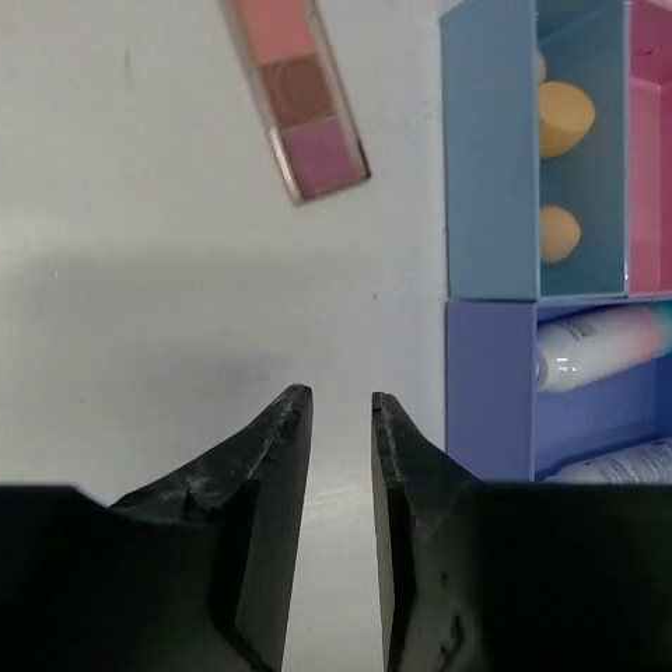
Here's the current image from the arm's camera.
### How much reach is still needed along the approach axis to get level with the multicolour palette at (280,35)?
20.0 centimeters

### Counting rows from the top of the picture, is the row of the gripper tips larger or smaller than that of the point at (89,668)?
smaller

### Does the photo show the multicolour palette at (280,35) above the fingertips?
yes

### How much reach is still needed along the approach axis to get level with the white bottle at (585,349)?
12.9 centimeters

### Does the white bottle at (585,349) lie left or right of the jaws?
right

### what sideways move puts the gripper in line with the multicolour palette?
3.4 centimeters left

